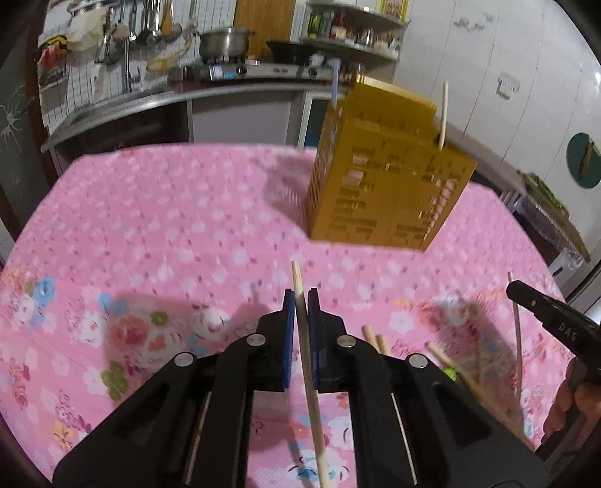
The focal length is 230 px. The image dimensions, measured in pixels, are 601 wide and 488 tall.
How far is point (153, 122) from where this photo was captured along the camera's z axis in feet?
2.339

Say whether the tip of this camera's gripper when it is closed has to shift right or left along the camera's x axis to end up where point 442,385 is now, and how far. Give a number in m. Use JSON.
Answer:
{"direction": "right", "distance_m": 0.042}

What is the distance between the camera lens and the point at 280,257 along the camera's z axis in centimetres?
21.7

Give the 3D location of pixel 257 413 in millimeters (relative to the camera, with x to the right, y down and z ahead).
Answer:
(-28, 117, 122)

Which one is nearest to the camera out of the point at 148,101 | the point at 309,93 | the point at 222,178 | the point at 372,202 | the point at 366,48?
the point at 372,202

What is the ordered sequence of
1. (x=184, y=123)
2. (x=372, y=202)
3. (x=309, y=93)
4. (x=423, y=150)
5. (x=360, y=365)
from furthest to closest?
(x=309, y=93)
(x=184, y=123)
(x=372, y=202)
(x=423, y=150)
(x=360, y=365)

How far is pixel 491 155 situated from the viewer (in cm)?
90.2

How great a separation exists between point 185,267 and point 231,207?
9.2cm

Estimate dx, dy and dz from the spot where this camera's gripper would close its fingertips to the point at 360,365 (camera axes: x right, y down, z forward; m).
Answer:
(0.019, 0.006, -0.066)

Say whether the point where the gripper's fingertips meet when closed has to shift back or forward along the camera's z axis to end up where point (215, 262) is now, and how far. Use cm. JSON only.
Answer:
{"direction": "forward", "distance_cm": 6.8}

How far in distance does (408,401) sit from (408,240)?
8.68 inches

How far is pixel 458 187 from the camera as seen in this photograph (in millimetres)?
196

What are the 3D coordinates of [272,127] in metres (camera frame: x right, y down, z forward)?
(-0.147, -0.584, 1.104)

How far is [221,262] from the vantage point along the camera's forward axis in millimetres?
201

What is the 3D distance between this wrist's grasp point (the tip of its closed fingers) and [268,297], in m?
0.064

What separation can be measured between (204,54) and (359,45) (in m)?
1.051

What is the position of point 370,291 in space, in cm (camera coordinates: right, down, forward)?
(6.6, 4.9, 20.8)

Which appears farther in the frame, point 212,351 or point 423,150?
point 423,150

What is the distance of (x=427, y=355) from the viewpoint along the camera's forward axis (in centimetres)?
16.7

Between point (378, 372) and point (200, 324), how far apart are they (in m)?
0.142

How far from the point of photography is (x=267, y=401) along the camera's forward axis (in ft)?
0.423

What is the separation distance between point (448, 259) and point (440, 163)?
5.53 inches

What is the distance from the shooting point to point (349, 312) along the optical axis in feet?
0.622

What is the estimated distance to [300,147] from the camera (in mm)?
1248

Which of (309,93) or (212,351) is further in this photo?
(309,93)

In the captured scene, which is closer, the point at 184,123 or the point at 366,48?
the point at 184,123

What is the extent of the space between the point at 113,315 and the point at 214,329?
0.307ft
